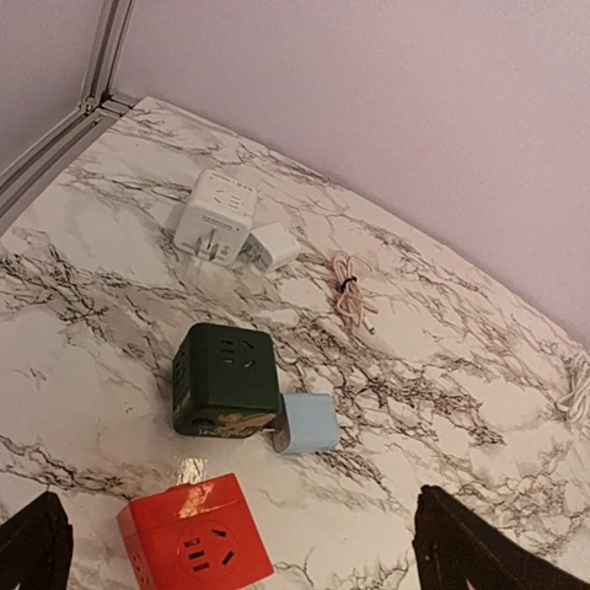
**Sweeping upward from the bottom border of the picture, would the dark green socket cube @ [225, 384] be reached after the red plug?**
Yes

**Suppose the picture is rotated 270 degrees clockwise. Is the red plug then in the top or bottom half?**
Bottom

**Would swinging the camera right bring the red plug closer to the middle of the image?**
No

